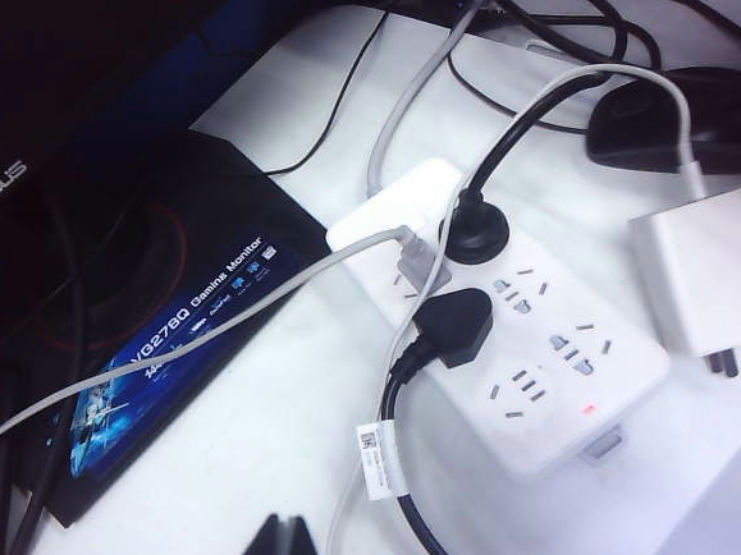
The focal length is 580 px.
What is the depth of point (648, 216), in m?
0.275
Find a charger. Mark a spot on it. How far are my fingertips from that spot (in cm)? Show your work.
Where the fingertips would meet: at (285, 519), depth ≈ 9.5 cm
Charger: at (687, 246), depth ≈ 26.8 cm
Ahead = object depth − fingertip depth = 26.8 − 9.5 = 17.3 cm
Right of the fingertips ≈ 16.8 cm
Down from the fingertips ≈ -5.7 cm
Straight-line distance = √(ahead² + right² + down²) = √(17.3² + 16.8² + (-5.7)²) = 24.8 cm
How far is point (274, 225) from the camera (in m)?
0.395
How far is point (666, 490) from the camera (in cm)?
26.3
